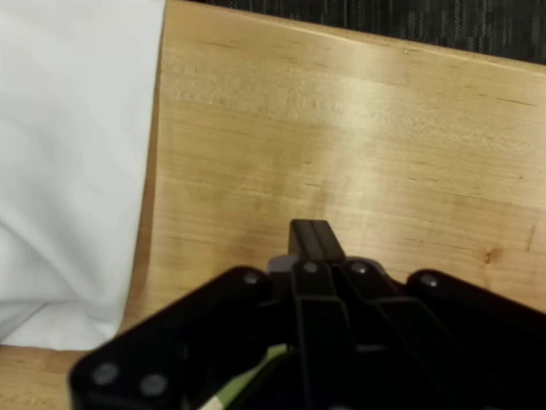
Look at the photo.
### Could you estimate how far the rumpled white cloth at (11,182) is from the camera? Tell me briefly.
0.182 m, roughly.

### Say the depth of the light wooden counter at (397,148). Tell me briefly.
The light wooden counter at (397,148) sits about 0.236 m away.

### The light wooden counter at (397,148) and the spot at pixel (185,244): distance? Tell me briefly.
Straight line: 0.127 m.

